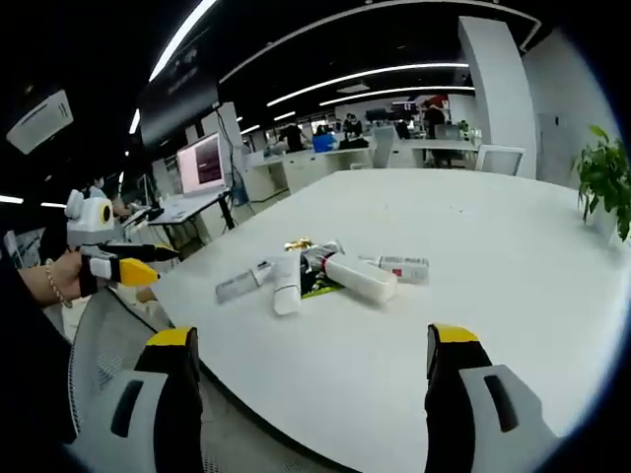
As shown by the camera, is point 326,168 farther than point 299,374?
Yes

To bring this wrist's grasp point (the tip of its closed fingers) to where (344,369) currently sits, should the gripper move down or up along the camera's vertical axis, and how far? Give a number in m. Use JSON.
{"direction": "down", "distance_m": 0.100}

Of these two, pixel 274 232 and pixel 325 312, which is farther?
pixel 274 232

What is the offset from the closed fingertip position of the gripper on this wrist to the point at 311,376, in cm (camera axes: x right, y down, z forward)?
(-1.3, 11.0, 8.0)

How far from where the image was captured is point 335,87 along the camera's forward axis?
4.798 meters

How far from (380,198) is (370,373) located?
0.592m

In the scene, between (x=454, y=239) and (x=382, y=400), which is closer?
(x=382, y=400)

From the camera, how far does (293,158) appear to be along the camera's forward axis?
2.977 metres

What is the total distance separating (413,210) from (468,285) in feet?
1.078

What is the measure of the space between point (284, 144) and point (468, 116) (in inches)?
204.71

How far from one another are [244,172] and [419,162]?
10.087 feet

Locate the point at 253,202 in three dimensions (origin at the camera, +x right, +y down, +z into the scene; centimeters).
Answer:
(-115.8, -69.0, 399.3)

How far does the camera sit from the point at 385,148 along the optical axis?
1980mm

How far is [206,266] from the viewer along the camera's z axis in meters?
0.517

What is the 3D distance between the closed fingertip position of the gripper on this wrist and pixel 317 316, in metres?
0.180

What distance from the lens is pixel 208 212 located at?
2.070 m

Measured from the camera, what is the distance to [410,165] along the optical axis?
2124 mm

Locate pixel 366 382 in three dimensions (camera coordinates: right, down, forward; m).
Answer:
(0.060, 0.162, 0.186)

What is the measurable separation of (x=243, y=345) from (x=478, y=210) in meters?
0.653

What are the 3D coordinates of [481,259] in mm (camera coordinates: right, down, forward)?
(319, 42, 297)

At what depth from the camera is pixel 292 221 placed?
2.200 ft

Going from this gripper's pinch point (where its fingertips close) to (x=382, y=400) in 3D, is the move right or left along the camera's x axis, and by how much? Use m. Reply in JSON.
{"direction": "right", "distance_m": 0.062}

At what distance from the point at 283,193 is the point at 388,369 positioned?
4.067 meters

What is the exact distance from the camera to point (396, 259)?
32.7 centimetres

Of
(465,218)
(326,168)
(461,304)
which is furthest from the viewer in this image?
(326,168)

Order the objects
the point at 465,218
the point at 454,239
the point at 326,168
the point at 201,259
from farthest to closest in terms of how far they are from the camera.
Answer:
the point at 326,168, the point at 201,259, the point at 465,218, the point at 454,239

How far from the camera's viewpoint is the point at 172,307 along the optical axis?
37.3cm
